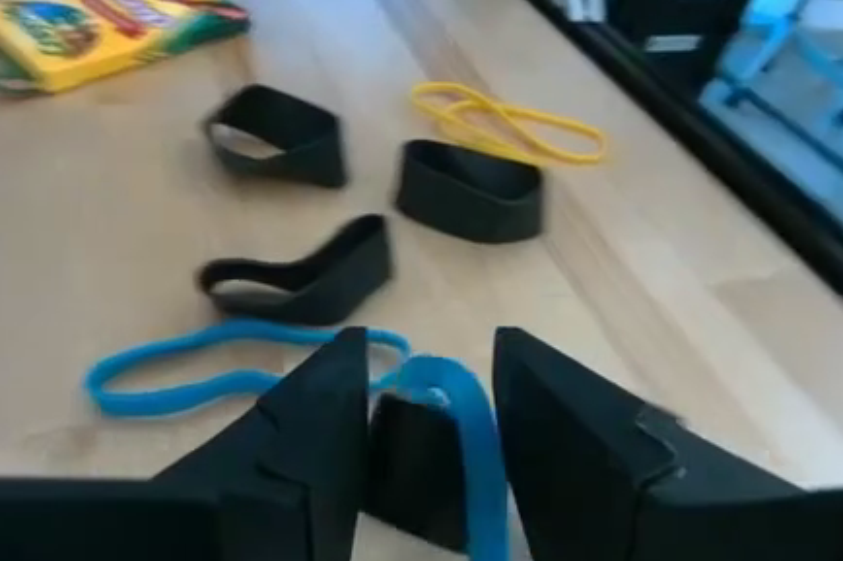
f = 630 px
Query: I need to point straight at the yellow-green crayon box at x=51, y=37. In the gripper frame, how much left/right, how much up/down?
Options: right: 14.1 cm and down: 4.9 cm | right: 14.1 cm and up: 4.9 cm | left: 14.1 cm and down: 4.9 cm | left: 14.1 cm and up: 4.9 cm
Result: left: 14.1 cm and up: 4.9 cm
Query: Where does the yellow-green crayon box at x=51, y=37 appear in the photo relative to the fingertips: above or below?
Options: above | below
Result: above
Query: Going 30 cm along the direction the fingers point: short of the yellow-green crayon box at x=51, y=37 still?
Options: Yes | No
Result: No
